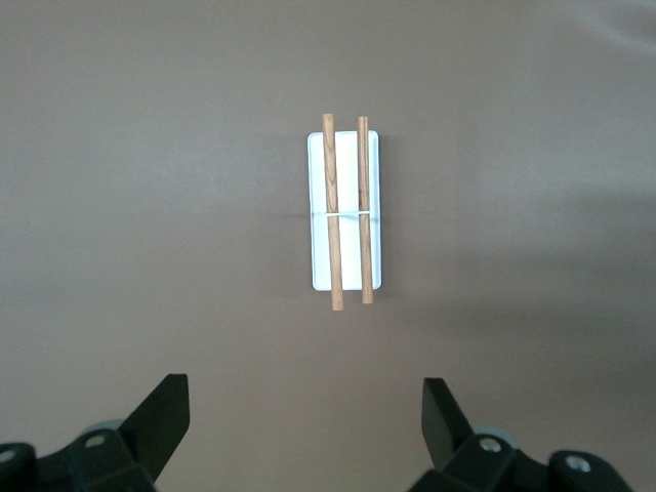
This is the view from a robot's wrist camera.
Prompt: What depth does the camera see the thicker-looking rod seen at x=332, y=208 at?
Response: 491 mm

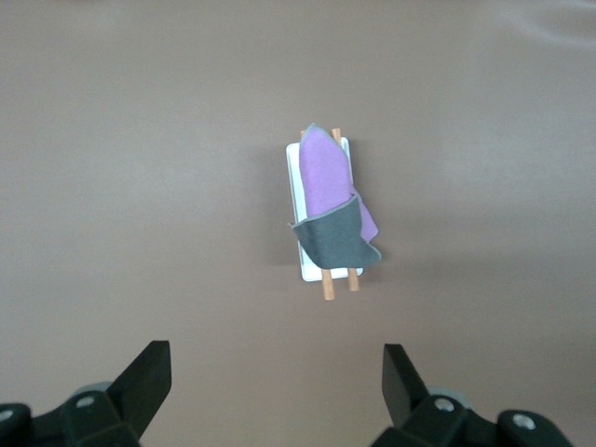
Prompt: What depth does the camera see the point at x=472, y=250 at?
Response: 630 mm

